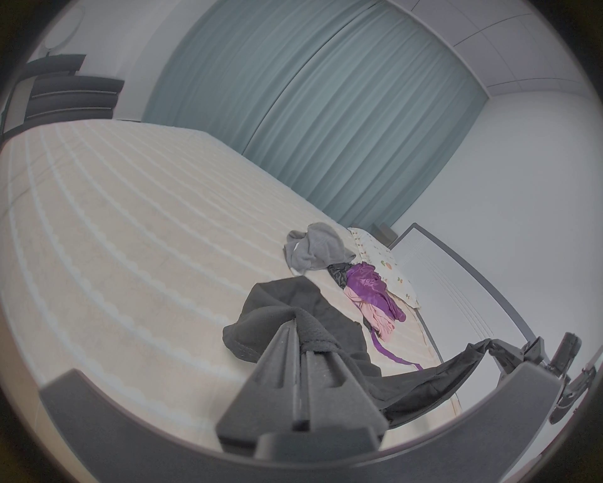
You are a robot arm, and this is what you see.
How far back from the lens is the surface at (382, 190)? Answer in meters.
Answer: Around 1.498 meters
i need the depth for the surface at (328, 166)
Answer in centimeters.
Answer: Around 143.7 centimeters
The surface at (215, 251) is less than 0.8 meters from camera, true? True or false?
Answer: True
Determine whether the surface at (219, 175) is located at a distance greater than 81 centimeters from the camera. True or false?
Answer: False
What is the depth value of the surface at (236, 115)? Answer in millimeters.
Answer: Around 1268 millimeters
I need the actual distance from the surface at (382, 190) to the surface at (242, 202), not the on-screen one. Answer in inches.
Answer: Around 56.7 inches
